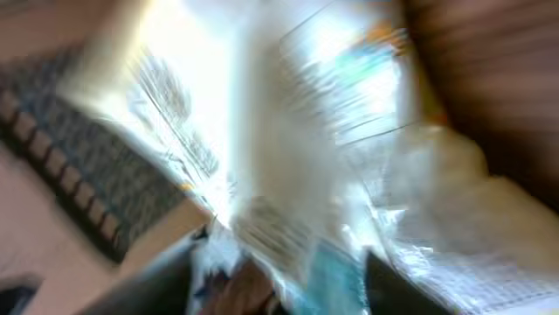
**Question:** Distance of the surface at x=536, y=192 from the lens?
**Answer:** 96 mm

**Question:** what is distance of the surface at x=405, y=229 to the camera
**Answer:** 105 mm

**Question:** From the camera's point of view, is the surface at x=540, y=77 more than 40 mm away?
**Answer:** yes

